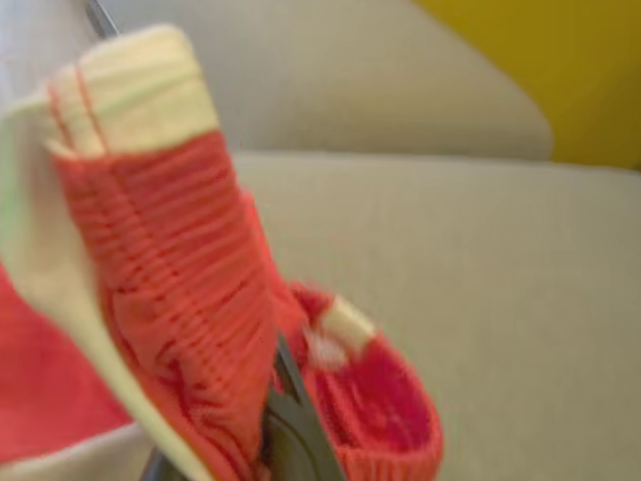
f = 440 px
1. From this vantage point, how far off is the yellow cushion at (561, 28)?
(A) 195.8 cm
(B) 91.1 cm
B
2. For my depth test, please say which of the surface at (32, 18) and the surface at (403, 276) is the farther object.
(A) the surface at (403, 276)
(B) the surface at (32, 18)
B
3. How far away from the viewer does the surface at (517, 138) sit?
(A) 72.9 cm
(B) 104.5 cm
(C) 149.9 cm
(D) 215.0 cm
A
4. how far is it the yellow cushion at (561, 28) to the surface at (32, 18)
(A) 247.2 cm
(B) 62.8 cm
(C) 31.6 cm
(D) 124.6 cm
D
